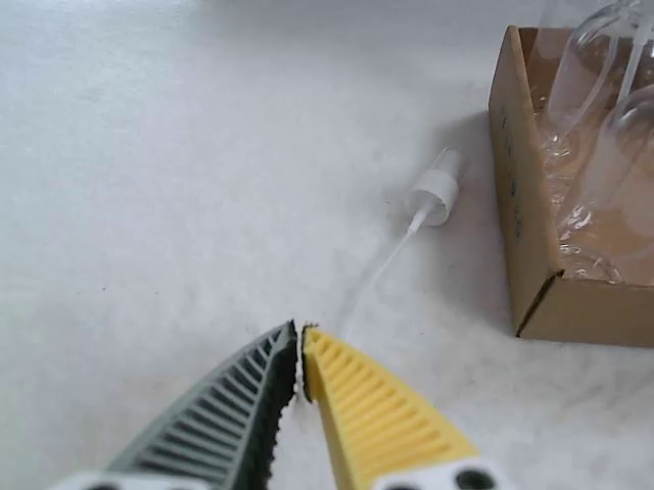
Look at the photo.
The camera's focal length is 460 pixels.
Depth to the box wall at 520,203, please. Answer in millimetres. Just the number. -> 197
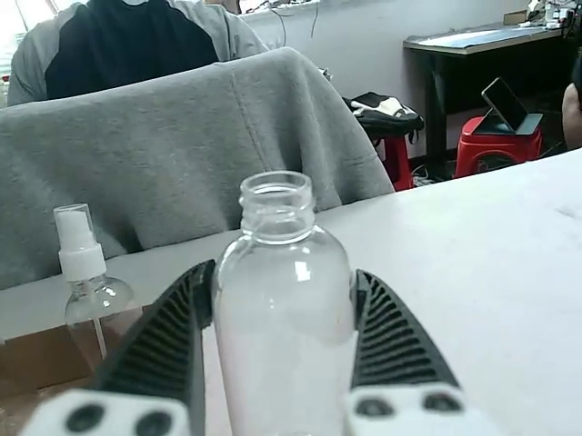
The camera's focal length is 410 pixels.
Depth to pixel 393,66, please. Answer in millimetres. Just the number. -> 2294
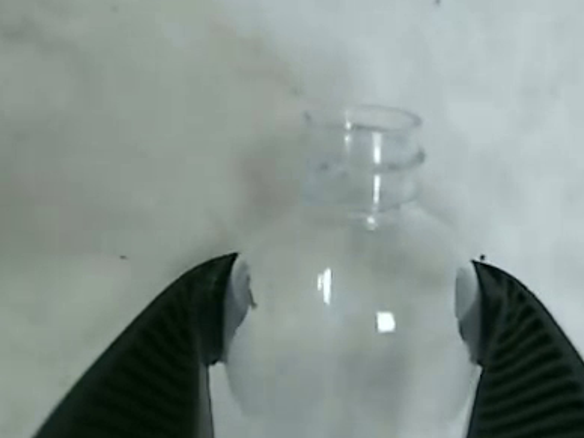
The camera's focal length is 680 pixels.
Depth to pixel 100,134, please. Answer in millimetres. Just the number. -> 145
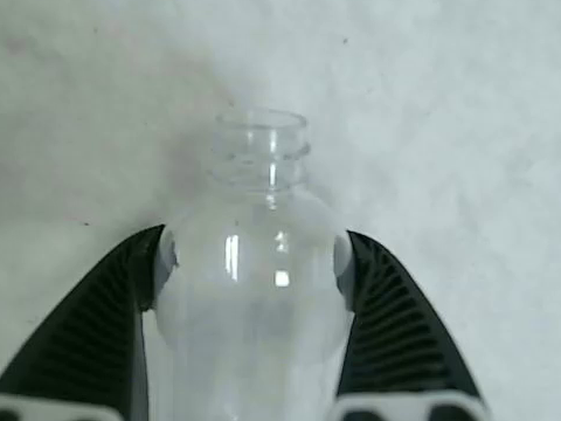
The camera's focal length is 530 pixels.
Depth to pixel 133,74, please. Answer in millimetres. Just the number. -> 138
